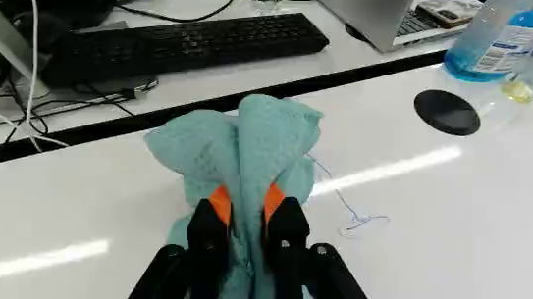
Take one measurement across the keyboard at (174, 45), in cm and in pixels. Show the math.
Real size ≈ 43.4 cm
Edges: (48, 63), (315, 26)
Apparent size = sqrt((315 - 48)^2 + (63 - 26)^2) = 270 px
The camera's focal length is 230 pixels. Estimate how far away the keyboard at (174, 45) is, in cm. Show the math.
Depth = focal length * real size / apparent size = 230 * 43.4 / 270 = 37.0 cm
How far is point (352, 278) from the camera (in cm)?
10.8
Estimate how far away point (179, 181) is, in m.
0.28
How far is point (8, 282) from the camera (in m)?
0.21
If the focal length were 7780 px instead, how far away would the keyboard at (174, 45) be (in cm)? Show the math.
Depth = focal length * real size / apparent size = 7780 * 43.4 / 270 = 1250.6 cm
